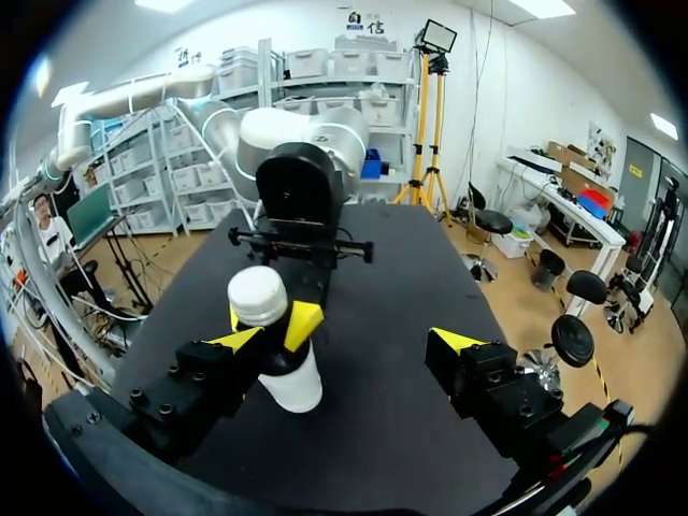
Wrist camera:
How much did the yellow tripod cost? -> The photo can't tell us that.
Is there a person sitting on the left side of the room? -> Yes, a person is sitting at the far left.
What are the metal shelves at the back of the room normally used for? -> They are normally used for storing things, such as boxes and bins.
For this image, determine the depth of point (413,105). I need it in m. Reply in plain English. -> The depth is 1.47 metres.
